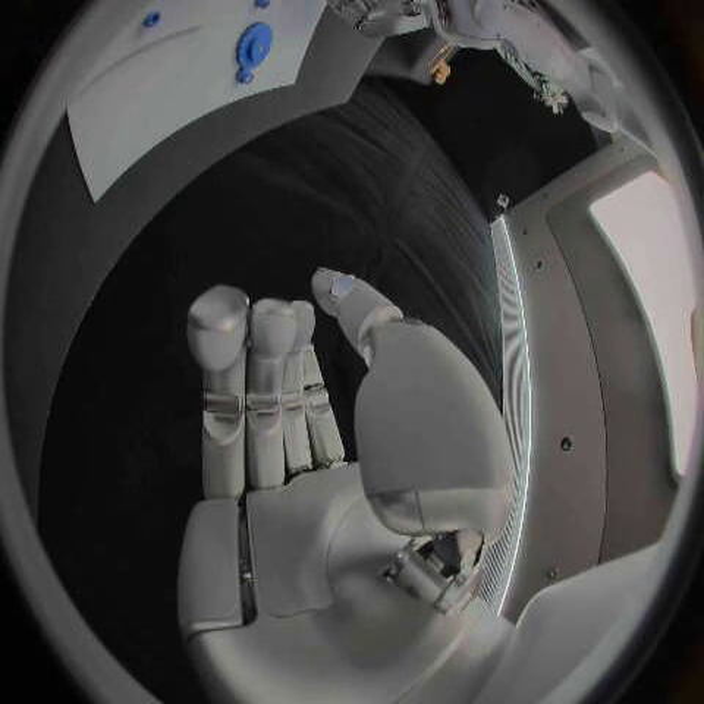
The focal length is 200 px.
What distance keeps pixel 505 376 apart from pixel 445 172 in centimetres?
164.9

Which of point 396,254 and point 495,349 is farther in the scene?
point 495,349

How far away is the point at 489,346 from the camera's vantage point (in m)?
1.156

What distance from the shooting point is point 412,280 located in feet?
2.912

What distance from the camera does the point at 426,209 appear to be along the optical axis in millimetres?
1112

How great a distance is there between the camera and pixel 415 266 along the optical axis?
0.921m

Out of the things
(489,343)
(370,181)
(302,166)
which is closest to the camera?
(302,166)

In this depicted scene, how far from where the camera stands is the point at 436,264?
3.349ft

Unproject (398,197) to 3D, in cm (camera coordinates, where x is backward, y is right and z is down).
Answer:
(-98.1, 29.7, -71.5)

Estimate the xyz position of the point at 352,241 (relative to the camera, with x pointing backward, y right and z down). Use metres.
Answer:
(-0.751, 0.025, -0.359)

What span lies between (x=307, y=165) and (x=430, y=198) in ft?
3.099

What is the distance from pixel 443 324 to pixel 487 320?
61.7 cm

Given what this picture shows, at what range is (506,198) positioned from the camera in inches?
68.91

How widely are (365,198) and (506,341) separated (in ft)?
4.356

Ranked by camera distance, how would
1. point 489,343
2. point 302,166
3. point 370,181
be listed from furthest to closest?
point 489,343 > point 370,181 > point 302,166

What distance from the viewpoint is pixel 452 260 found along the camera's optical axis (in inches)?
44.65

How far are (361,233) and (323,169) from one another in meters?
0.309

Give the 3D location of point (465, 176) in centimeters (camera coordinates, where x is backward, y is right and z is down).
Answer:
(-186.3, 152.0, -179.5)

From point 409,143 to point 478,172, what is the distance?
1256mm

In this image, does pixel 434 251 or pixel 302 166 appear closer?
pixel 302 166

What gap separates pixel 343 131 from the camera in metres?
0.875

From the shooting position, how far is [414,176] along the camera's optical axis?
114.7 centimetres
